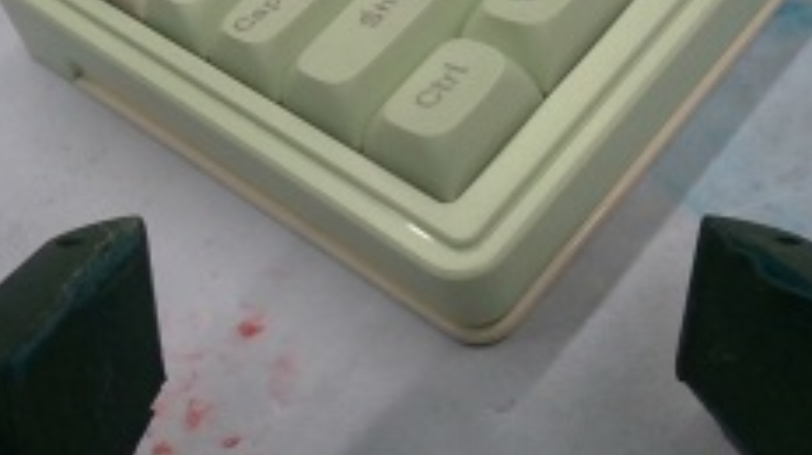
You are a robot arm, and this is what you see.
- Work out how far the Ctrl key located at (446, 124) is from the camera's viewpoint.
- Approximately 107 mm
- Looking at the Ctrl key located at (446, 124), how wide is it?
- Approximately 22 mm
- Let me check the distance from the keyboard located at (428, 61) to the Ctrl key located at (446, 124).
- Approximately 14 mm
